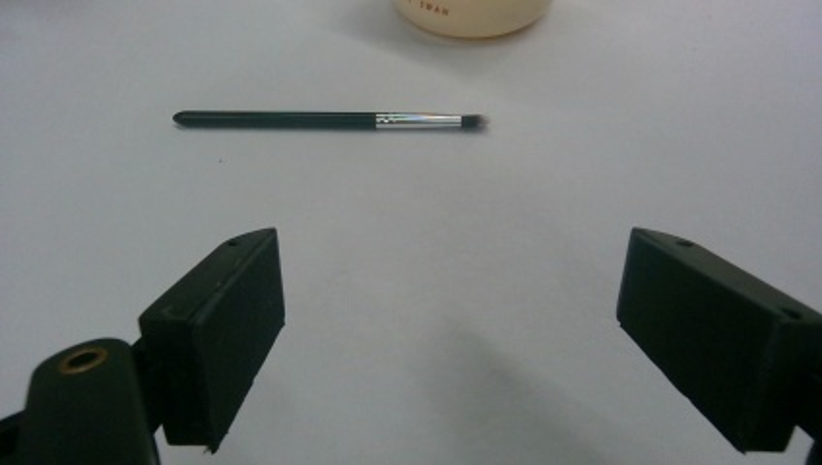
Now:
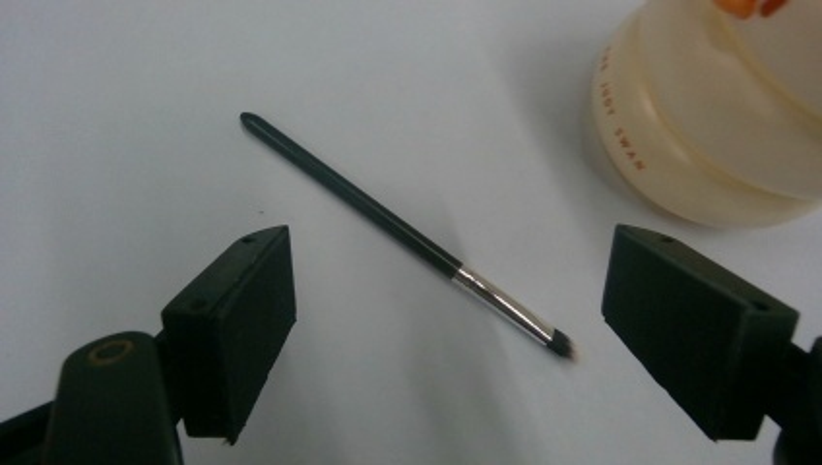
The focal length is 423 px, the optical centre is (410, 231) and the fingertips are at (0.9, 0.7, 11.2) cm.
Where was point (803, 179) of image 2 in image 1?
out of view
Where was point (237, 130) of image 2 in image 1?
[174, 129]
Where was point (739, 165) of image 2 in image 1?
out of view
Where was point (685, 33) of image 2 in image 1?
out of view
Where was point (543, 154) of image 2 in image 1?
[391, 49]
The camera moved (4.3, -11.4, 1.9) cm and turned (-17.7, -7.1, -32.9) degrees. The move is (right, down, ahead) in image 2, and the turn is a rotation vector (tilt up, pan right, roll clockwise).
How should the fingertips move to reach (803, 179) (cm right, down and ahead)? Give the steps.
In image 1: out of view, so can't triangulate
Depth by eye ≈ 12.3 cm
Right of the camera ≈ 11.6 cm
Down from the camera ≈ -1.6 cm
Offset = (right, down, depth) − fingertips = (11.6, -1.6, 12.3) − (0.9, 0.7, 11.2) = (10.7, -2.3, 1.1) cm
Is that point where the fingertips would close? no
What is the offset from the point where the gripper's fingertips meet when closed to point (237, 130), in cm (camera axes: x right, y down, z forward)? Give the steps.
In image 1: (174, 129)
Lens distortion: small
Corrected for the turn = (174, 129) rotated by (17.7, 7.1, 32.9) degrees = (343, -128)
Disparity in y = -128 − 130 = -258 px
Pixels from centre = -128 − 231 = -359 px
Depth = (focal length × move down − pixels from centre × move ahead) ÷ disparity = (423 × (-11.4) − (-359) × 1.9) ÷ (-258) = (-4822.2 − (-682.1)) ÷ (-258) = -4140.1 ÷ (-258) = 16.0 cm
Right of the camera = (x − centre x) × depth ÷ focal length = (237 − 410) × 16.0 ÷ 423 = -6.5 cm
Down from the camera = (y − centre y) × depth ÷ focal length = (130 − 231) × 16.0 ÷ 423 = -3.8 cm
Offset = (right, down, depth) − fingertips = (-6.5, -3.8, 16.0) − (0.9, 0.7, 11.2) = (-7.4, -4.5, 4.8) cm
Is that point where the fingertips would close? no
